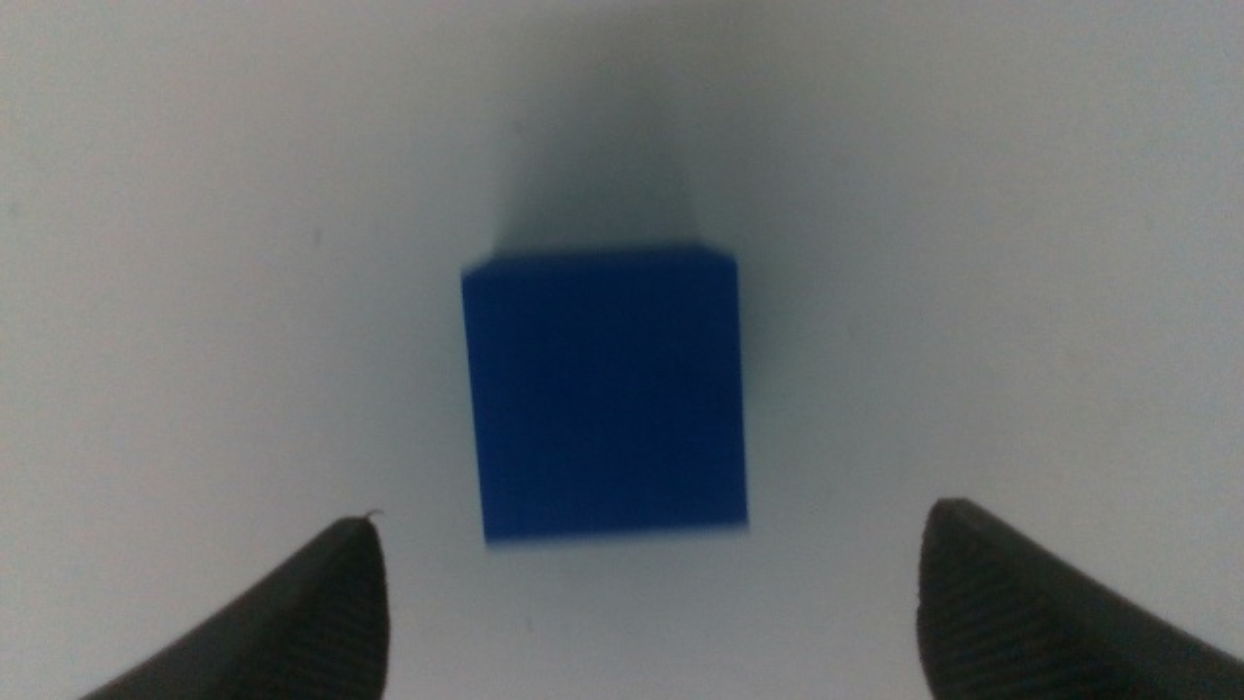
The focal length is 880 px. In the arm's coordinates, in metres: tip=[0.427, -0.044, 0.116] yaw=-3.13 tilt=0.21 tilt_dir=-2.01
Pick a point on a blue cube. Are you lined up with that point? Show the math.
Blue cube: at (607, 395)
Where the gripper would land: (619, 470)
Gap right in the image ≈ -0.002 m
Gap up in the image ≈ 0.015 m
Image right, in the arm's axes = (cos(yaw), sin(yaw)) = (cos(-3.13), sin(-3.13)) = (-1.000, -0.012)
Image up, in the arm's axes = (-sin(yaw), cos(yaw)) = (0.012, -1.000)
Move = gap right × image right + gap up × image up = -0.002 × (-1.000, -0.012) + 0.015 × (0.012, -1.000) = (0.002, -0.015) m
Goal = tip + move = (0.427, -0.044) + (0.002, -0.015) = (0.429, -0.059) m
Length of the move = √(0.002² + (-0.015)²) = 0.015 m
Lined up (within 0.02 m)? 0.015 < 0.02, so yes
